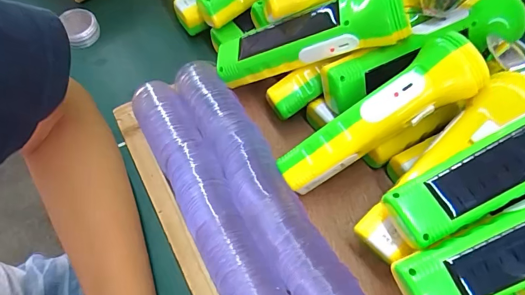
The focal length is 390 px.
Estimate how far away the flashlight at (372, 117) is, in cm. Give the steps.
Opposite edges: (285, 181), (479, 52)
Physical size ≈ 18.4 cm
Size in the image = √((479 − 285)² + (181 − 52)²) = 233 px
Distance from the camera = focal length × physical size / size in the image = 390 × 18.4 / 233 = 30.8 cm
